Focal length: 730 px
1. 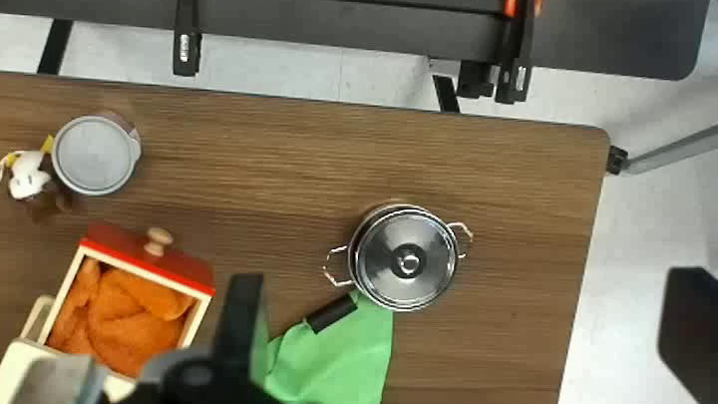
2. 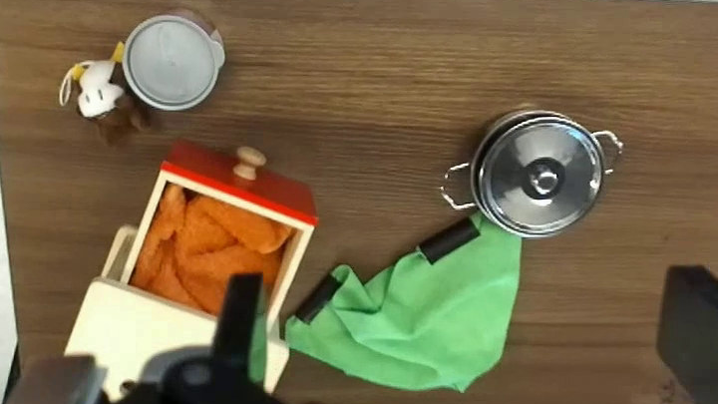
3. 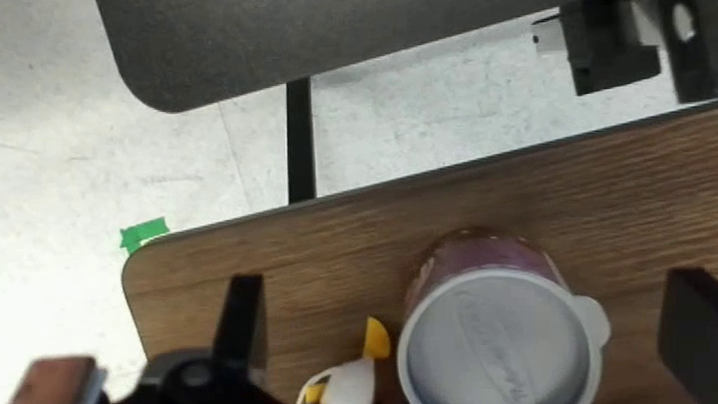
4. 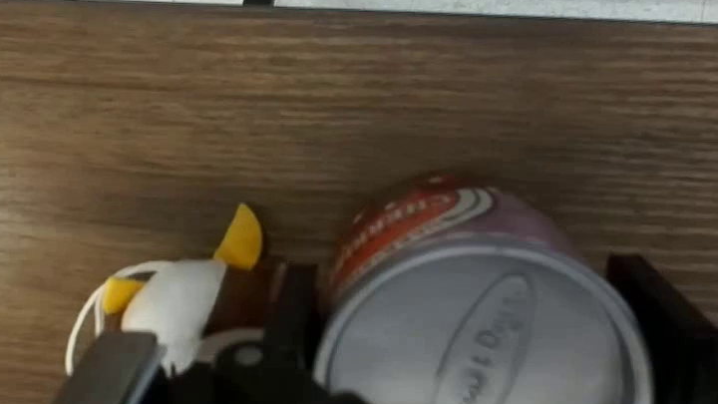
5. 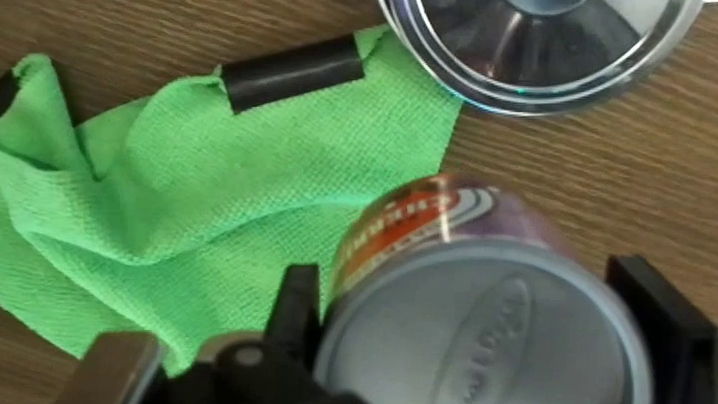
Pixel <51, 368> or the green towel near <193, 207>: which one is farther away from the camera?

Pixel <51, 368> sits farther back.

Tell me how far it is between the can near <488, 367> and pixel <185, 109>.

Approximately 17.0 centimeters.

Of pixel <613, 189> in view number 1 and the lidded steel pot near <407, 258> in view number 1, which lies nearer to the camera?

The lidded steel pot near <407, 258> in view number 1, by the look of it.

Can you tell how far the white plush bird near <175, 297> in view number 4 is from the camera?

That's 18.7 centimeters.

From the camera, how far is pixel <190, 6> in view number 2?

The depth is 55.2 centimeters.

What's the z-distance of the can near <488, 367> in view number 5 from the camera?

Estimated at 14.1 centimeters.

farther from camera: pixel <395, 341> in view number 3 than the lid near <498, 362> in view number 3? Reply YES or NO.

YES

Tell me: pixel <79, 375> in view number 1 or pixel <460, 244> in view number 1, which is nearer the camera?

Pretty sure it's pixel <79, 375> in view number 1.

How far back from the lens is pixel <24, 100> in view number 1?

Depth: 63.2 centimeters.

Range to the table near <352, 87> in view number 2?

It's 58.4 centimeters away.

